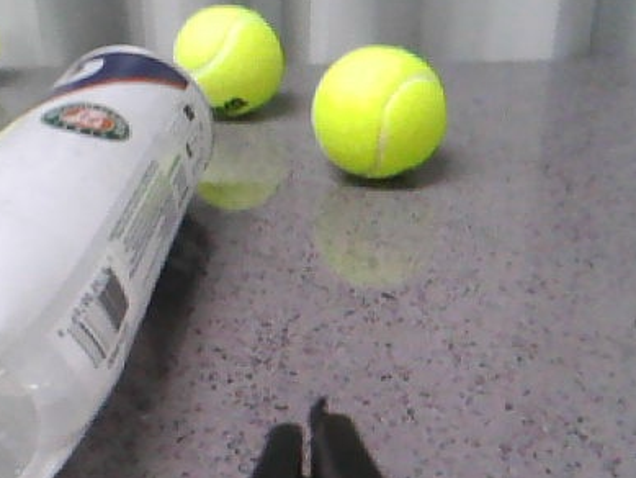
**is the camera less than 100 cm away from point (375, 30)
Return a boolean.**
true

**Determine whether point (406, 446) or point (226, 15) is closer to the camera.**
Point (406, 446) is in front.

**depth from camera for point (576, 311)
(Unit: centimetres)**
Around 30.4 cm.

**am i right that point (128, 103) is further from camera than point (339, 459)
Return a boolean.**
true

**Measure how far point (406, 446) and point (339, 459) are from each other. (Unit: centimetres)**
Around 14.4 cm, point to point.

